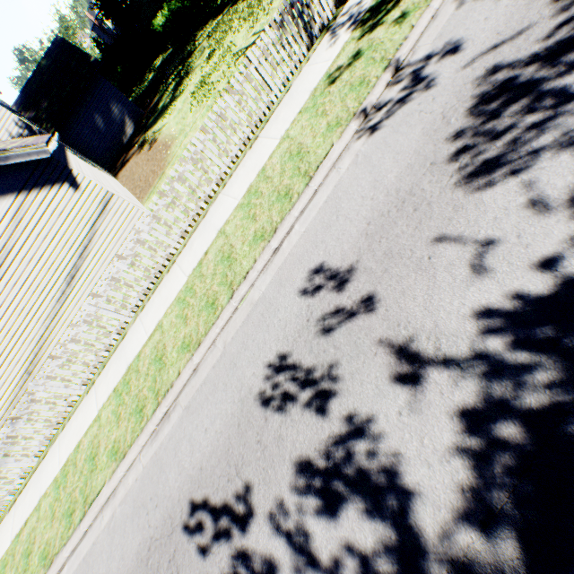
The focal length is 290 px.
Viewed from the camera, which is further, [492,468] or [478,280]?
[478,280]

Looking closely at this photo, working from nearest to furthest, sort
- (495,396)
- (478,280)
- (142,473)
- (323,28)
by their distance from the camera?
(495,396) → (478,280) → (142,473) → (323,28)

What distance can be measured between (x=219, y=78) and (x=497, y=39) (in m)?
11.7

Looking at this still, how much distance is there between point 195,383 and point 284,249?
303cm

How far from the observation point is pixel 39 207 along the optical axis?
825 cm

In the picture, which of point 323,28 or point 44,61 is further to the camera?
point 44,61

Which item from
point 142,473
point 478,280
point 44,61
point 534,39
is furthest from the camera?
point 44,61

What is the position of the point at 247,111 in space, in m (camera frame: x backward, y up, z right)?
(-7.60, 4.64, -1.03)

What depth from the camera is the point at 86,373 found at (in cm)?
802

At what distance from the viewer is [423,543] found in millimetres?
2564

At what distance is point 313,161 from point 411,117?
1.83 metres

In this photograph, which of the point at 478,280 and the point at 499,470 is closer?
the point at 499,470

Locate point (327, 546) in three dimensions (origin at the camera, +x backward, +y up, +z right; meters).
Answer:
(-3.01, -2.73, 0.43)

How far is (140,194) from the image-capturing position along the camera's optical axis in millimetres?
13016

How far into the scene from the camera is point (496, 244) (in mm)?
3164

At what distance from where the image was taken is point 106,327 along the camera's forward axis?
780 cm

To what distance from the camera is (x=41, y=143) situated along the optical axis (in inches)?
291

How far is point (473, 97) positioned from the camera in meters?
4.12

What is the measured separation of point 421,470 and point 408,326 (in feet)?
4.79

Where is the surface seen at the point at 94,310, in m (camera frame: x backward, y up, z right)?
(-7.45, -0.62, -5.00)

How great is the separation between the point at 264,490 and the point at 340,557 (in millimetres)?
1158

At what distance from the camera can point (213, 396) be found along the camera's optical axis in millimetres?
4973

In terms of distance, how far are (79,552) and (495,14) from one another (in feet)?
39.1
